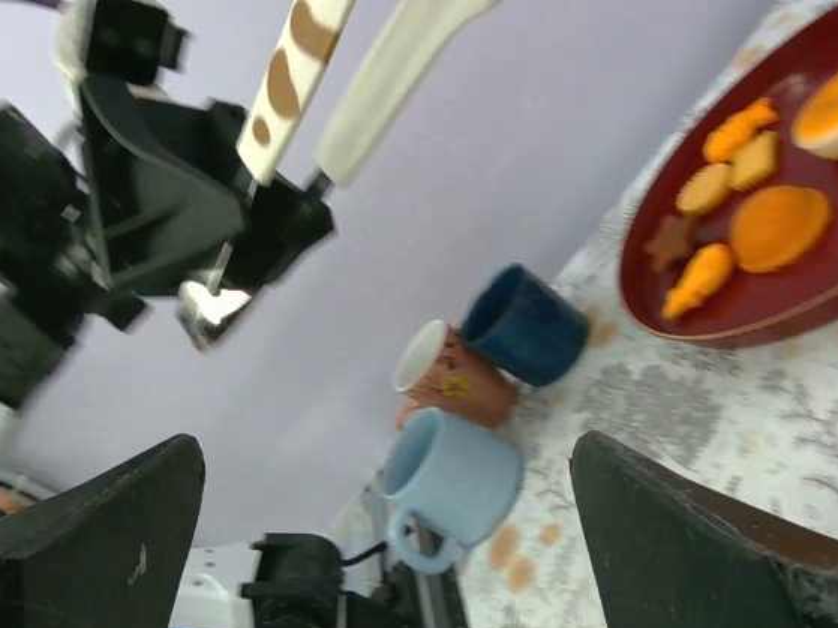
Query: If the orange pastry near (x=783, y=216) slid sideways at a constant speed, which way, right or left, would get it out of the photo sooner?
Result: Right
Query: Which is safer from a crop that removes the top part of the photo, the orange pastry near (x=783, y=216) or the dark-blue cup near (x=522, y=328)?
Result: The dark-blue cup
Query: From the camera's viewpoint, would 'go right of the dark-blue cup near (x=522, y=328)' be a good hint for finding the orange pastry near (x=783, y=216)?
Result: Yes
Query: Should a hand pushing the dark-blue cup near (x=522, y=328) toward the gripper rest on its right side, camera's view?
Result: Yes
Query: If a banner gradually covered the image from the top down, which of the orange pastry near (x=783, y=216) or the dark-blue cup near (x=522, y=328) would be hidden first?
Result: The orange pastry
